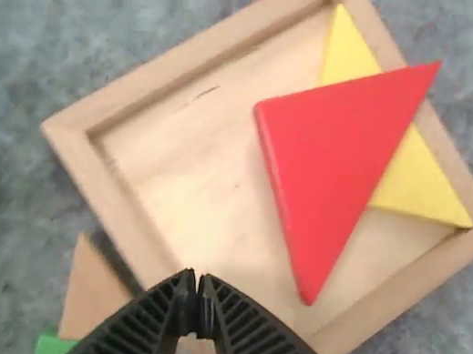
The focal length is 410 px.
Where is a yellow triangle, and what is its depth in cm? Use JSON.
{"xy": [414, 187], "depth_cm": 16.0}
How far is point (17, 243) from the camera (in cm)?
14.7
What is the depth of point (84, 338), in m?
0.095
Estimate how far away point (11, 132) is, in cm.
15.0
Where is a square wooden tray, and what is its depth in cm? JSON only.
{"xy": [160, 152], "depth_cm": 15.3}
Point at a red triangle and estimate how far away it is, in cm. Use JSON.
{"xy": [331, 138], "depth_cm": 14.7}
